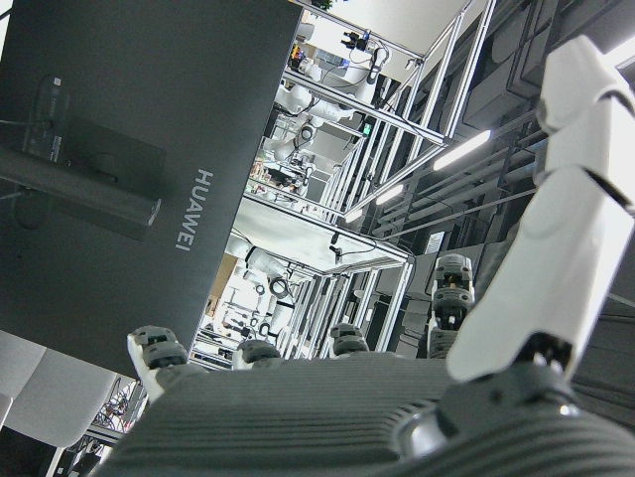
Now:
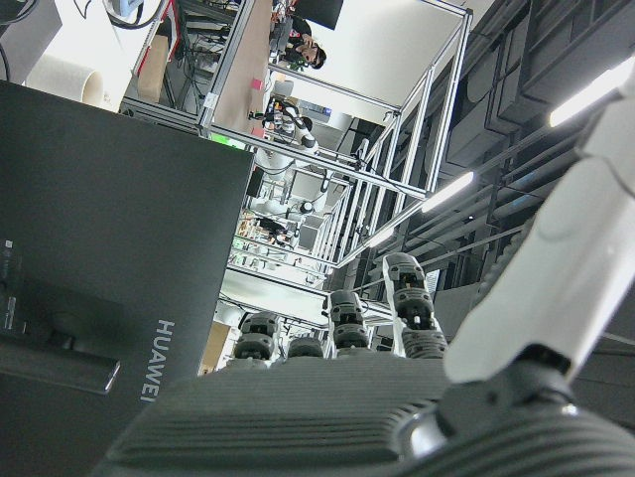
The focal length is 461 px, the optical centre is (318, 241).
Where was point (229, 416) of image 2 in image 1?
on the gripper
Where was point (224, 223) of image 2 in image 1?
[269, 76]
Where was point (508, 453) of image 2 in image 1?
on the gripper
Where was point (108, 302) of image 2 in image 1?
[151, 147]
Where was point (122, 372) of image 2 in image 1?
[161, 215]
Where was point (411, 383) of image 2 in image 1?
on the gripper
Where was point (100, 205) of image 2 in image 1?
[149, 47]
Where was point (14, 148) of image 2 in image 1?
out of view
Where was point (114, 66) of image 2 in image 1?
out of view
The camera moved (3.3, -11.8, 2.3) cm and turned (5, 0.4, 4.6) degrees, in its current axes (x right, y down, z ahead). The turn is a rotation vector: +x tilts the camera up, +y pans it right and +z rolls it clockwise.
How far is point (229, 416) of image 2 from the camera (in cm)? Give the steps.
Same point in image 1: it moves with the camera, so can't triangulate
Depth: about 8.7 cm
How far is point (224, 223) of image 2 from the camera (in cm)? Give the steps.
Same point in image 1: (269, 76)
Lens distortion: small
With the camera's turn undone = (269, 76) rotated by (-5, -0.4, -4.6) degrees = (256, 124)
Disparity in y = 124 - 223 = -99 px
Pixels from centre = 124 - 241 = -117 px
Depth = (focal length * move down - pixels from centre * move ahead) / disparity = (461 * (-11.8) - (-117) * 2.3) / (-99) = (-5439.8 - (-269.1)) / (-99) = -5170.7 / (-99) = 52.2 cm
